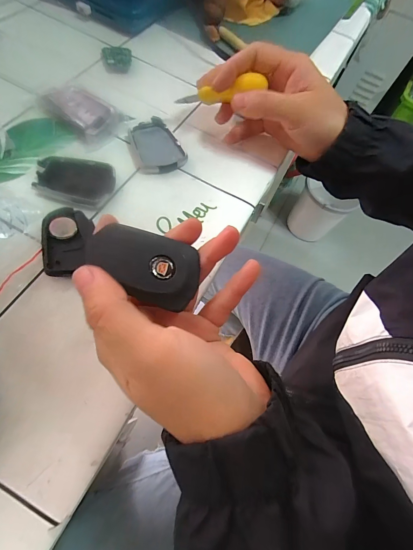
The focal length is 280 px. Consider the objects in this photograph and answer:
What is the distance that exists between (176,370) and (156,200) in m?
0.166

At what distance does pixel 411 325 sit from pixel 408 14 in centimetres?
120.9

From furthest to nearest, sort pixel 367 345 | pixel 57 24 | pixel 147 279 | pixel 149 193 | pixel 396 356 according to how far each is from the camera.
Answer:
pixel 57 24
pixel 149 193
pixel 367 345
pixel 396 356
pixel 147 279

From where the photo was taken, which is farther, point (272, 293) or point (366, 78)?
point (366, 78)

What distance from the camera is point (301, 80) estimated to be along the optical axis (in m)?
0.214

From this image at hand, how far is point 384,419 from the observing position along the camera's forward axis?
0.156 m

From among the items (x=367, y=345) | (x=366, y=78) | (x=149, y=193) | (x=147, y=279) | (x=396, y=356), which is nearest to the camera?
(x=147, y=279)

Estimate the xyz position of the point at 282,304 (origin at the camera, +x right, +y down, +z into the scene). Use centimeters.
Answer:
(12.2, 4.7, 44.2)

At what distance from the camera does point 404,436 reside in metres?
0.139

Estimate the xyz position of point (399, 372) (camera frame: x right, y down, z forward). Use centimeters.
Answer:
(11.0, 5.5, 15.8)

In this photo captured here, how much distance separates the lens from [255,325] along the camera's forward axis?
0.452 m

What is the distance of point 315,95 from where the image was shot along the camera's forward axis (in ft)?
0.698

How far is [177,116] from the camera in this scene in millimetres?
276

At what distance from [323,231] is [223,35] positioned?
917 millimetres

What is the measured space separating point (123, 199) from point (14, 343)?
0.418 feet

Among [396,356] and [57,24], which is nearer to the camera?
[396,356]

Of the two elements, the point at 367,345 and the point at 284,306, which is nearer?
the point at 367,345

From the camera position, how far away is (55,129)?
24.6 cm

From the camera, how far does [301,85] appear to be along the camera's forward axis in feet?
0.704

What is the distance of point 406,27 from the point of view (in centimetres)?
88.6

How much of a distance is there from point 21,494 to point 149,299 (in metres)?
0.120

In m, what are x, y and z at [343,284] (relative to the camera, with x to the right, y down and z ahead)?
(0.550, 0.040, 1.120)

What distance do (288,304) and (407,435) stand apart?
12.01 inches
